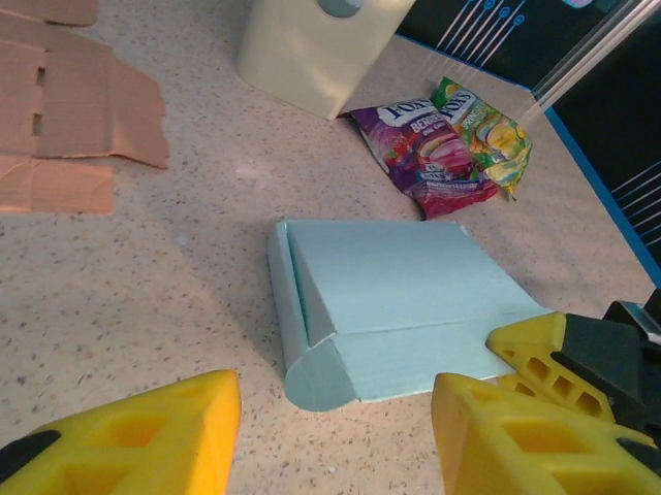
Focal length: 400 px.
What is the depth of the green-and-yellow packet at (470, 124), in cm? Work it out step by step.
True size ~ 15.7 cm
Endpoints: (433, 94), (525, 169)
Size in the image = sqrt((525 - 433)**2 + (169 - 94)**2) = 119 px
Distance = focal length * true size / size in the image = 400 * 15.7 / 119 = 52.8 cm
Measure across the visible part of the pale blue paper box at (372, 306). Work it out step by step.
True size ~ 16.0 cm
Endpoints: (278, 319), (521, 287)
Size in the image = sqrt((521 - 278)**2 + (319 - 287)**2) = 245 px
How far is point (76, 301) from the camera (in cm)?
22.4
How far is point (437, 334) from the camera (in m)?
0.208
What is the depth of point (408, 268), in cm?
25.3
